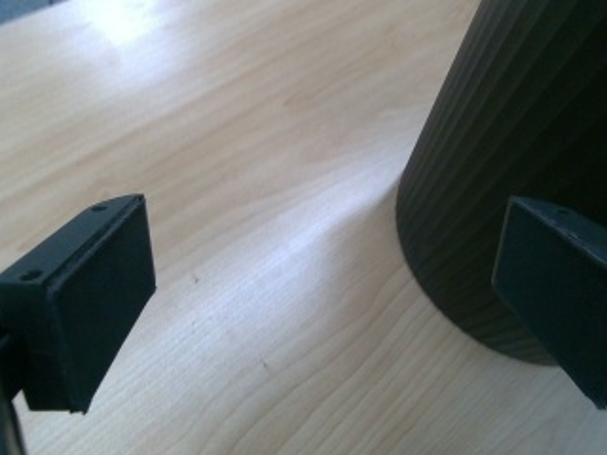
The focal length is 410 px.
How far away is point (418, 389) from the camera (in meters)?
0.251

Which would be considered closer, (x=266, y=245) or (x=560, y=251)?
(x=560, y=251)

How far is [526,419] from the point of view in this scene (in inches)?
9.80

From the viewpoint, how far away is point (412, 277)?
28.2cm

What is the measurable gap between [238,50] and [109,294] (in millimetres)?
327

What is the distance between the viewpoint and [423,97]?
35.6 cm

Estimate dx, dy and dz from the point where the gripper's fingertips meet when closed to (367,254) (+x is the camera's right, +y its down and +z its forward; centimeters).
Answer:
(3.4, 1.3, 17.4)

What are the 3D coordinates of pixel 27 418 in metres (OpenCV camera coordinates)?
(-0.153, 0.106, 0.224)

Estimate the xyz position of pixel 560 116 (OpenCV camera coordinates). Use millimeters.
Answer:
(83, -36, 132)

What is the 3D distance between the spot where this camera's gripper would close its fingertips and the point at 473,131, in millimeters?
104

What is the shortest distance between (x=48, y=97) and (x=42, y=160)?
5.9 cm

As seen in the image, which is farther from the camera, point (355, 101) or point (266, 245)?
point (355, 101)

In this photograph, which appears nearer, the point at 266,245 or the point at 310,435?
the point at 310,435

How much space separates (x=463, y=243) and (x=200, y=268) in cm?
16.3

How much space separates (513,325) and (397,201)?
0.372 ft

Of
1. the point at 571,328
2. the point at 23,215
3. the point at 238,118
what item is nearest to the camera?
the point at 571,328

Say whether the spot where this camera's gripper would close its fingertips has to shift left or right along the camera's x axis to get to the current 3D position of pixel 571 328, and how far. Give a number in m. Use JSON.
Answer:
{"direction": "right", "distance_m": 0.041}

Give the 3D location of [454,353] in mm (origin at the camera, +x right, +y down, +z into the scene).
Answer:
(96, 81, 263)

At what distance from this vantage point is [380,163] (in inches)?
12.63

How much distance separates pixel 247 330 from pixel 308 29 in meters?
0.279

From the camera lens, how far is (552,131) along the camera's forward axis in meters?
0.137

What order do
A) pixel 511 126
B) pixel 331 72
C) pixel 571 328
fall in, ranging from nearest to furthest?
pixel 571 328 < pixel 511 126 < pixel 331 72

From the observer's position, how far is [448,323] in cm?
27.1

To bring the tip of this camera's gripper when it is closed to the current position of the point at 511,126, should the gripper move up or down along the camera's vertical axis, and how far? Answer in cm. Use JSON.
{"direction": "up", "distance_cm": 4.5}

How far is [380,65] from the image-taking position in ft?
1.205

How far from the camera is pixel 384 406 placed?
245 millimetres

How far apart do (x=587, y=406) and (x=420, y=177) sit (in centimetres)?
17.8
